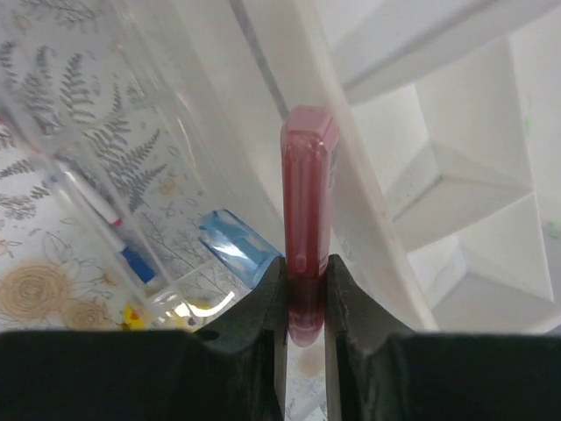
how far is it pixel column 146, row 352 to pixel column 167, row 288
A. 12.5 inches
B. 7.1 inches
A
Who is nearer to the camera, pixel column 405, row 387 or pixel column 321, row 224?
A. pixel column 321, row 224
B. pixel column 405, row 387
B
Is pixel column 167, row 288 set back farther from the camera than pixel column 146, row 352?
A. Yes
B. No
A
